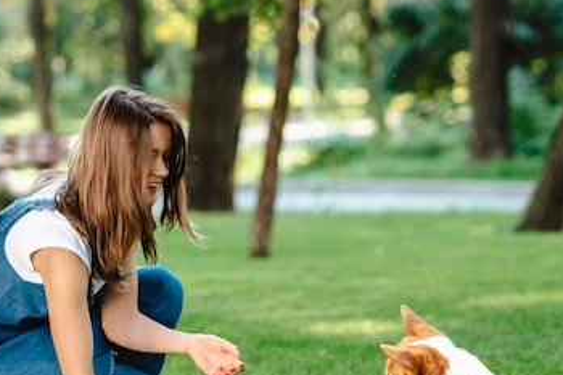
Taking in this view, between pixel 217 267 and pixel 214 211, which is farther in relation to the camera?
pixel 214 211

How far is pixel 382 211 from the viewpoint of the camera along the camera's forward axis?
732 inches

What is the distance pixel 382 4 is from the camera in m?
36.8

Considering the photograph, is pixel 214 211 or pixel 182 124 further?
pixel 214 211

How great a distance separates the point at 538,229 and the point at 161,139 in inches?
401

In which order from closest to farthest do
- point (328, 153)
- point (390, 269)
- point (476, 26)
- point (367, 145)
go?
point (390, 269) → point (328, 153) → point (476, 26) → point (367, 145)

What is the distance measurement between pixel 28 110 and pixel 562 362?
209 ft

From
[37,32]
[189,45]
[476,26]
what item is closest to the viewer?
[476,26]

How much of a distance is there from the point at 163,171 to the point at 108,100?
0.93ft

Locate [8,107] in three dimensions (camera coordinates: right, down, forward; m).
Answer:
(-12.28, -3.61, 54.39)

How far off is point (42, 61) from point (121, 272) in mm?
32145

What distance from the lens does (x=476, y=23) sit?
2421 cm

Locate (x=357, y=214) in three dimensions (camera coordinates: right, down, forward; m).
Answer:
(1.16, 0.41, 17.84)

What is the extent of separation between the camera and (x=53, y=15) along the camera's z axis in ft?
143

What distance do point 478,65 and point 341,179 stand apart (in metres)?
3.80

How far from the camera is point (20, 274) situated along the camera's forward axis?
3843 mm

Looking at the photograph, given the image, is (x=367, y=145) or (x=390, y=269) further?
(x=367, y=145)

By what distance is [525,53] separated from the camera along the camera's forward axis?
102 ft

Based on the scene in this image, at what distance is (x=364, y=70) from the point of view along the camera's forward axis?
34.5m

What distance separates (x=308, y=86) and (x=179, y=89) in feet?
30.0

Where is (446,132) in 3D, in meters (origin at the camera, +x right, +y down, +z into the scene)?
(4.05, -1.35, 28.81)

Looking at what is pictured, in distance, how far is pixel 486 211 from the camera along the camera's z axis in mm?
18008

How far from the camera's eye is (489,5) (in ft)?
79.2
